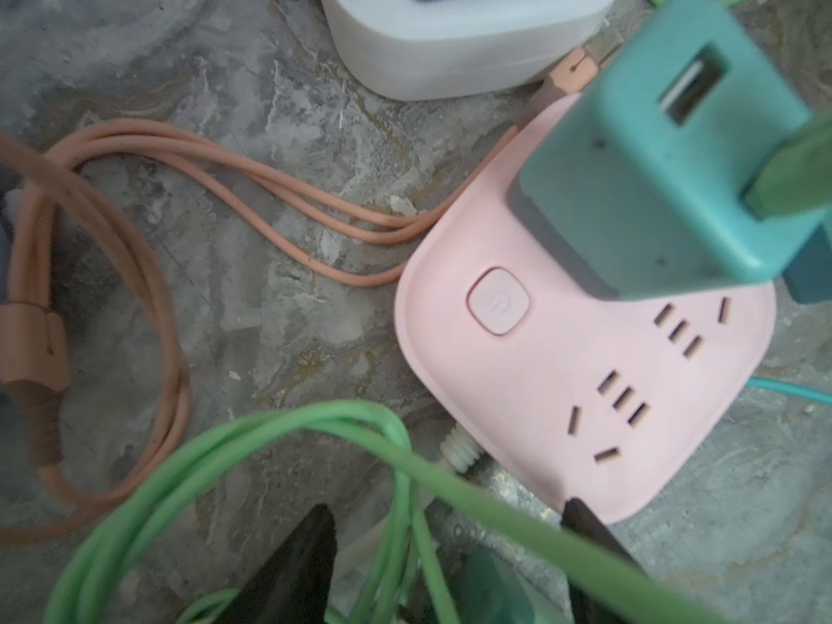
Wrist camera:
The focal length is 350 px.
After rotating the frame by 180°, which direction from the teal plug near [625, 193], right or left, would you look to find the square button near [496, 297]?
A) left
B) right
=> B
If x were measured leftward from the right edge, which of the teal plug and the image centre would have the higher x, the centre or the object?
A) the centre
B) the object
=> A
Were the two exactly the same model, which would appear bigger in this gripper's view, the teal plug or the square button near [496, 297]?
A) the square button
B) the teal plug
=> B
